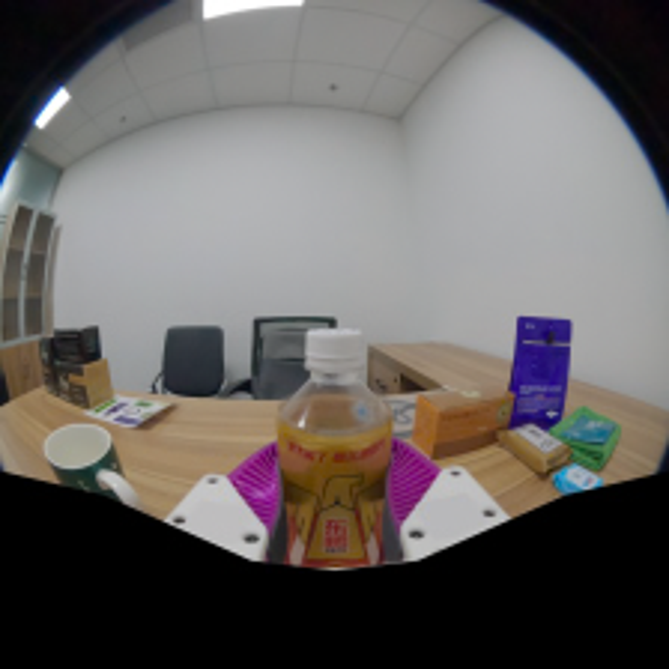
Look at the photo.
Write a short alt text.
Wide-angle wrist-camera view of a drink bottle at a gripper above a cluttered office desk.
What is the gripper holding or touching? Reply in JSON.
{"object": "plastic drink bottle with a white cap and yellow label", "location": "between the gripper's jaws"}
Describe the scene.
A fisheye view shows an office with white walls, wooden desks and two dark chairs. A capped drink bottle stands front and center between white gripper parts, with something purple and ribbed behind it. A mug is on the left, while an orange box, a purple pouch and several small packets sit on the right.
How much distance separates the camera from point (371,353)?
128.8 cm.
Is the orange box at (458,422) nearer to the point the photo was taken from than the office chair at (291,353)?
Yep.
